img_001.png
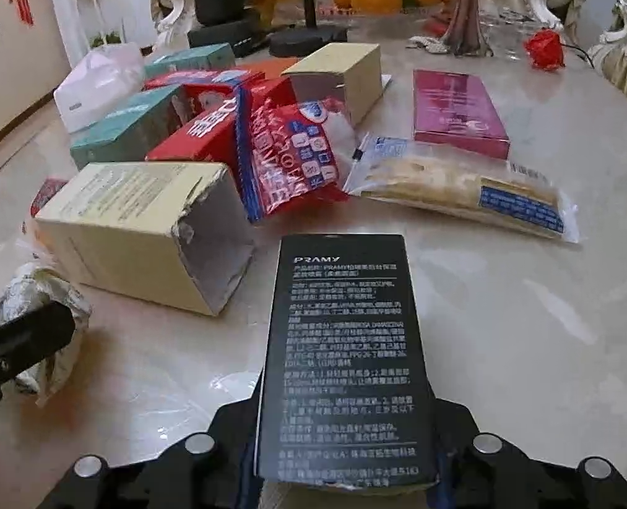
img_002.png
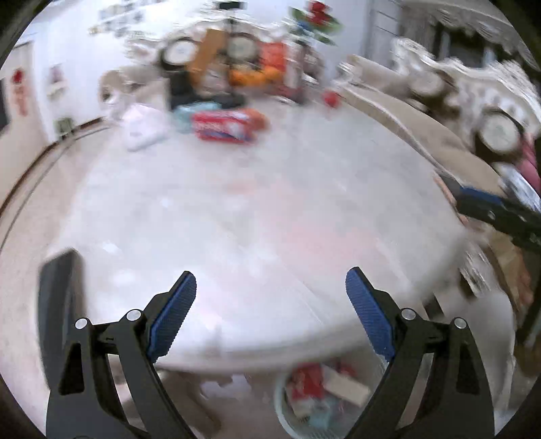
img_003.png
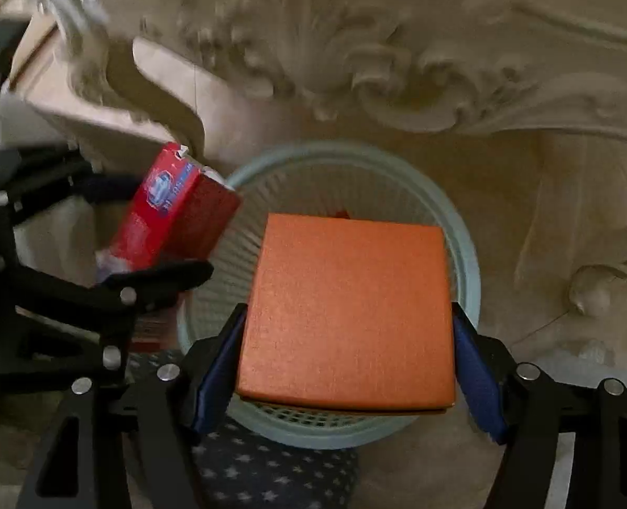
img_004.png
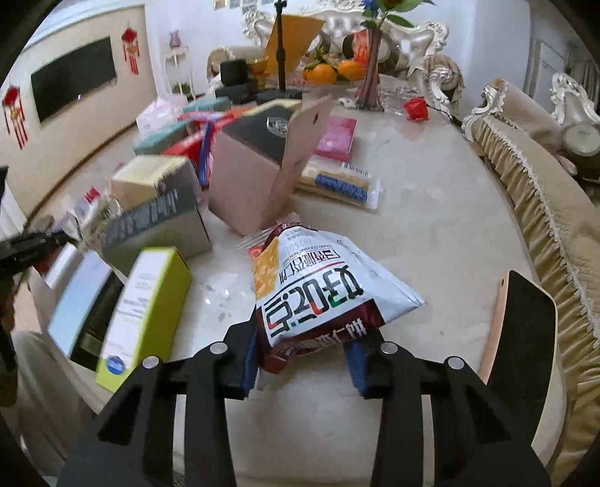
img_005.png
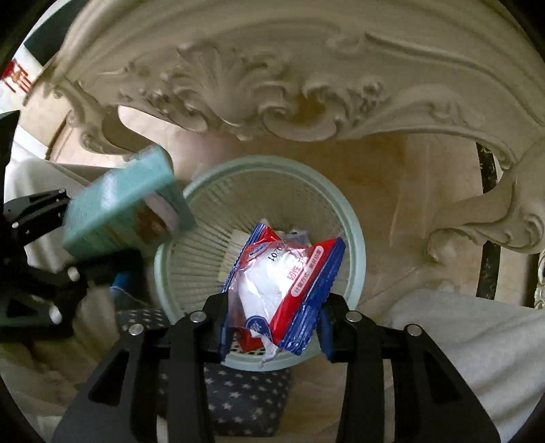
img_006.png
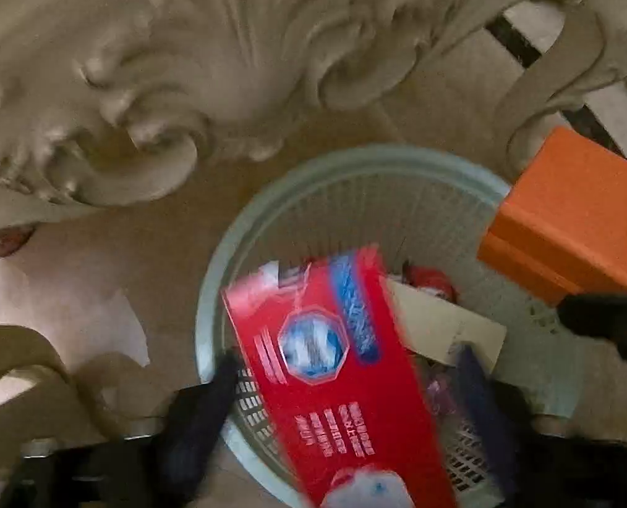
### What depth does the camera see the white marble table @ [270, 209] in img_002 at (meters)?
0.225 meters

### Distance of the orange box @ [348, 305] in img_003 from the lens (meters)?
0.096 meters

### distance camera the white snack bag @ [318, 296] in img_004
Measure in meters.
0.080 meters

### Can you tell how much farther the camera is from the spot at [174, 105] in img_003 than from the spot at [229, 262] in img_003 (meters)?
0.129 meters

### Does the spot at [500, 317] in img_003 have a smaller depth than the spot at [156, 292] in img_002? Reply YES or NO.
NO

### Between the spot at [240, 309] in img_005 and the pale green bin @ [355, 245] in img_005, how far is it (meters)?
0.141 meters

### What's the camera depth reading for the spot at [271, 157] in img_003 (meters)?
0.249 meters

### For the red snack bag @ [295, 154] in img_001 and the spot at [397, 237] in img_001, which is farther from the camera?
the red snack bag @ [295, 154] in img_001

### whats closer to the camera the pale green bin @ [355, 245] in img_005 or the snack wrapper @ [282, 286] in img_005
the snack wrapper

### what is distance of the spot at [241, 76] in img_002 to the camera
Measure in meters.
0.548 meters

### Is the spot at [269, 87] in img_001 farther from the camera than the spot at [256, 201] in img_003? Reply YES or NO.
NO

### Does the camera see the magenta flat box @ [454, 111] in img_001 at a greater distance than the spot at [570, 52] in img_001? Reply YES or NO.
NO

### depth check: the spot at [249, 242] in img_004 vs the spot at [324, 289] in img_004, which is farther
the spot at [249, 242] in img_004

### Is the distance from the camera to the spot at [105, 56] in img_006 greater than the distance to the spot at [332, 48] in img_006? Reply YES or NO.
NO

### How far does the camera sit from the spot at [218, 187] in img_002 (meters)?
0.249 meters

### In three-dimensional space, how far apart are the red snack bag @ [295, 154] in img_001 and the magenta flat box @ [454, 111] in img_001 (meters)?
0.110 meters

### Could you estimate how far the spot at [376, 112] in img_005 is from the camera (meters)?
0.114 meters

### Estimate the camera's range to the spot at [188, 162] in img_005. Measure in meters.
0.550 meters

